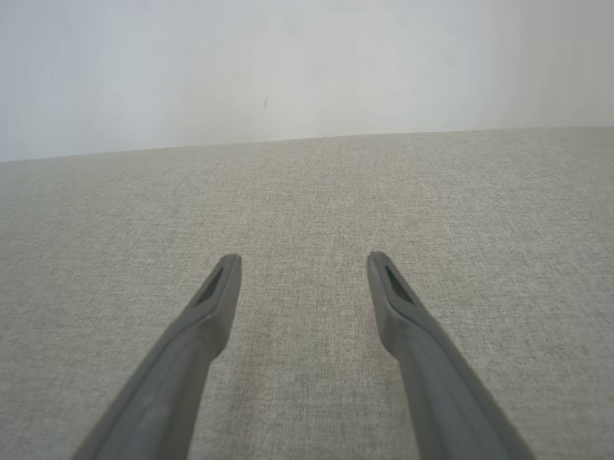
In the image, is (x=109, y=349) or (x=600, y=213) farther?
(x=600, y=213)

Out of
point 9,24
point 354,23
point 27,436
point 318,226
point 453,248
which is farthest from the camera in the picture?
point 9,24

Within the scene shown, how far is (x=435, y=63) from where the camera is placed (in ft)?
1.43

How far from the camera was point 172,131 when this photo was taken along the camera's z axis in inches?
20.91

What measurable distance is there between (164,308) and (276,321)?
57mm

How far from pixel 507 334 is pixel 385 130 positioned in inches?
16.58

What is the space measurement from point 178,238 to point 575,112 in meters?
0.56

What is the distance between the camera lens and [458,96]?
456mm

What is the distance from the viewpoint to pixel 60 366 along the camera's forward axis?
0.433 ft

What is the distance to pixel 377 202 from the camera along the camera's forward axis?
20.8 centimetres

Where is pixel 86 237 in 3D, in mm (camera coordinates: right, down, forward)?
(-144, 5, 207)

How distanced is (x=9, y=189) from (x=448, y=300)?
38.3cm

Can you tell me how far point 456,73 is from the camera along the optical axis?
1.445 ft

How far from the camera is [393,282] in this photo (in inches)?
3.79

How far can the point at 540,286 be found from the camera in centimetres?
14.1

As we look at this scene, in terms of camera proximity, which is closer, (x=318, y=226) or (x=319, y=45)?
(x=318, y=226)

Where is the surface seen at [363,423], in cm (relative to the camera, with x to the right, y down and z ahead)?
(2.0, 6.8, 10.4)
